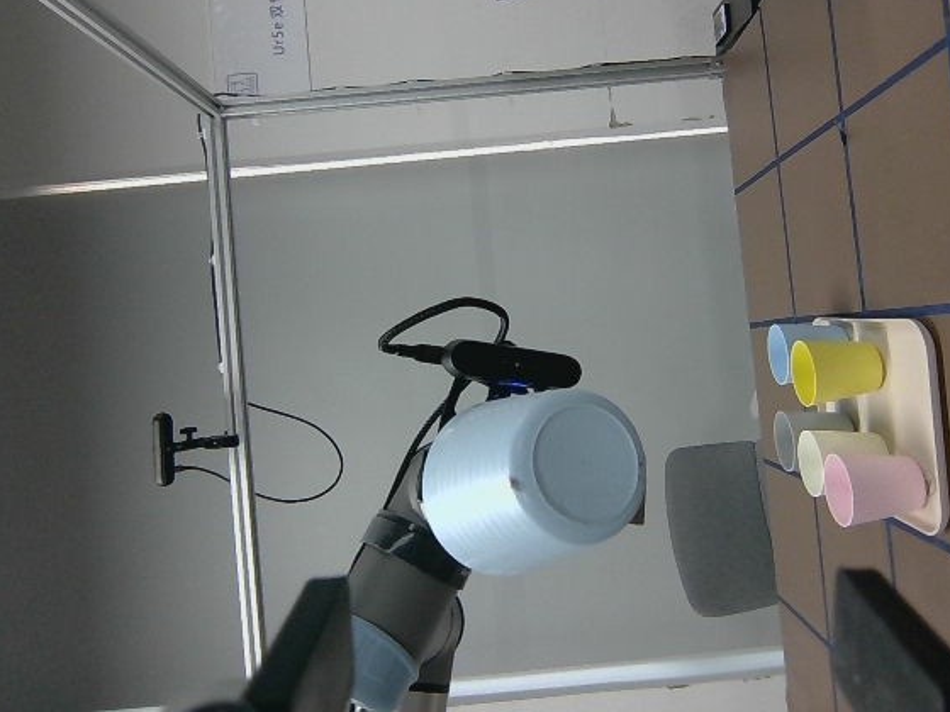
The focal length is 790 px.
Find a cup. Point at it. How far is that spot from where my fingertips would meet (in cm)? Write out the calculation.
Where the fingertips would meet: pixel (587, 589), depth ≈ 16.0 cm
Cup: pixel (867, 487), depth ≈ 80.8 cm
Forward = object depth - fingertip depth = 80.8 - 16.0 = 64.8 cm
Right of the fingertips ≈ 33.5 cm
Down from the fingertips ≈ 12.9 cm
Distance = √(forward² + right² + down²) = √(64.8² + 33.5² + 12.9²) = 74.1 cm
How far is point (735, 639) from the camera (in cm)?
240.0
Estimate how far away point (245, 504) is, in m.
1.34
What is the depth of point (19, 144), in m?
2.54
